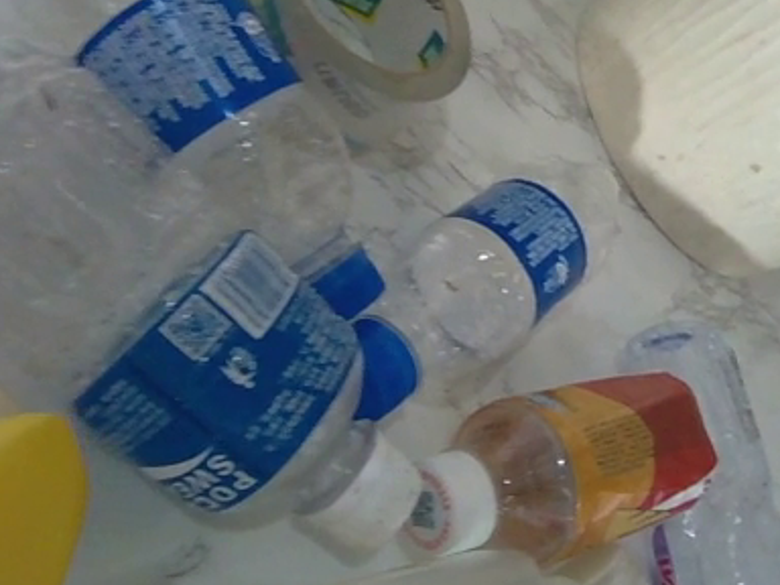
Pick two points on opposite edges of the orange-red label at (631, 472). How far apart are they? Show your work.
Actual span ~ 5.4 cm
Endpoints: (611, 378), (643, 527)
Apparent span = sqrt((643 - 611)**2 + (527 - 378)**2) = 152 px
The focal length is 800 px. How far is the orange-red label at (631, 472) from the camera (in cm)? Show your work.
Depth = focal length * actual span / apparent span = 800 * 5.4 / 152 = 28.4 cm
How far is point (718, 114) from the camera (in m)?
0.425
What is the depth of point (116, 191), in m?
0.185
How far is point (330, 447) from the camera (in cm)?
21.1
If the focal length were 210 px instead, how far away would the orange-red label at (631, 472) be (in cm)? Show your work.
Depth = focal length * actual span / apparent span = 210 * 5.4 / 152 = 7.5 cm
